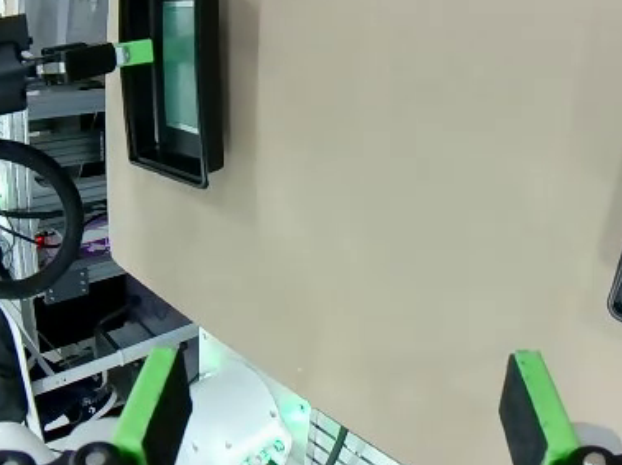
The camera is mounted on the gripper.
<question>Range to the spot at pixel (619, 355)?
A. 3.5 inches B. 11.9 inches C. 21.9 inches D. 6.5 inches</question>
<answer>B.</answer>
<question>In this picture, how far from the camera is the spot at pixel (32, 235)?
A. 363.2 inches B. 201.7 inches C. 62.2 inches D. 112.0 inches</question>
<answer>C.</answer>
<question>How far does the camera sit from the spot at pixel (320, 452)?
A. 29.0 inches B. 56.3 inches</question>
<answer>A.</answer>
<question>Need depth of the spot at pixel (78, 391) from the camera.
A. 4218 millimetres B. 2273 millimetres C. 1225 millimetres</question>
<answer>B.</answer>
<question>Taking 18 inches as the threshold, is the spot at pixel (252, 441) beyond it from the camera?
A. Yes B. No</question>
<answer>A.</answer>
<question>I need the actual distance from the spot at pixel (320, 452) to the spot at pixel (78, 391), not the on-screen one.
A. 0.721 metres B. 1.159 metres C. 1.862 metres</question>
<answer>C.</answer>
